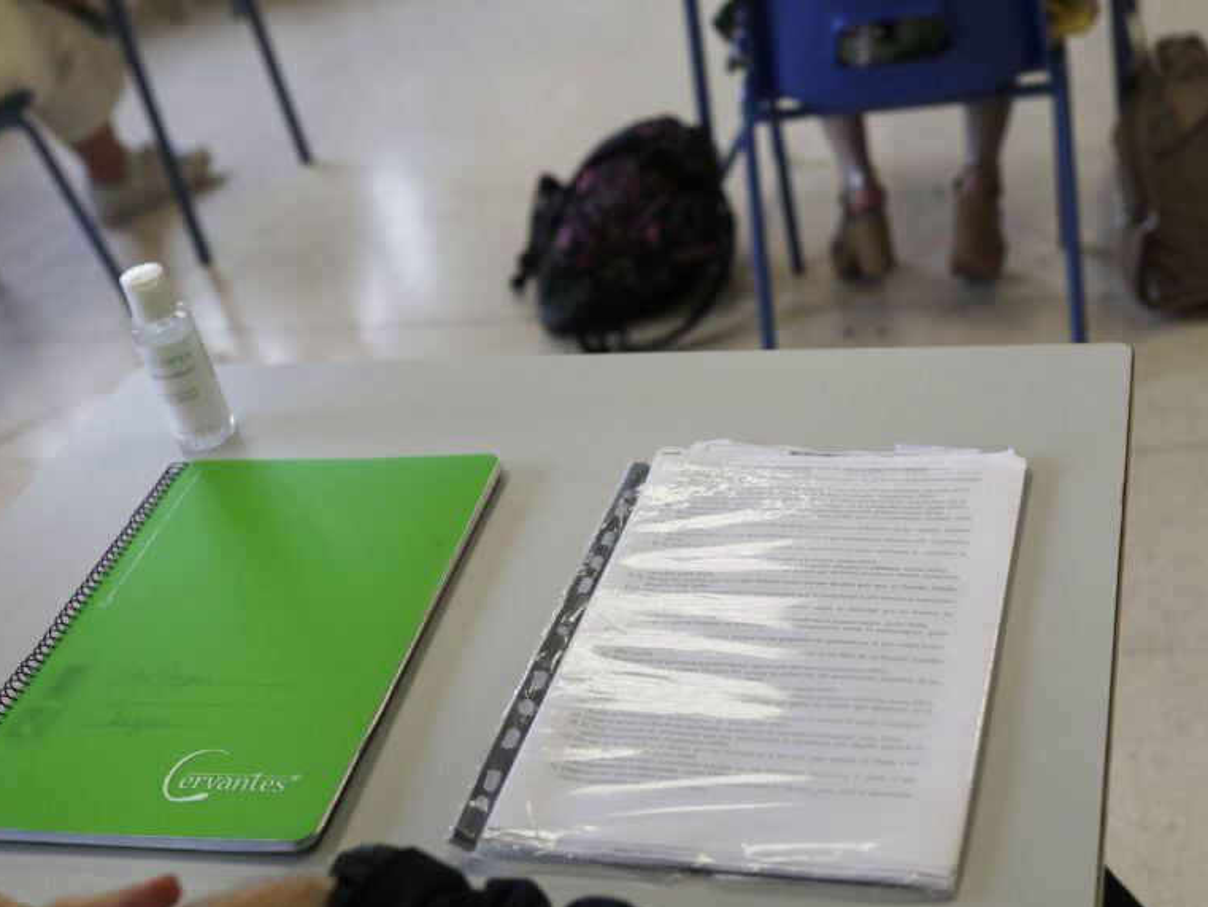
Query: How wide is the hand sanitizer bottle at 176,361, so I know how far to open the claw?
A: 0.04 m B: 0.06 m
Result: A
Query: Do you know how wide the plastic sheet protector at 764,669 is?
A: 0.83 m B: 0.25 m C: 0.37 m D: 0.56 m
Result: B
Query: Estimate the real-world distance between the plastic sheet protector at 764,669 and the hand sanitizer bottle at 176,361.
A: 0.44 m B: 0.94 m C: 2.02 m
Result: A
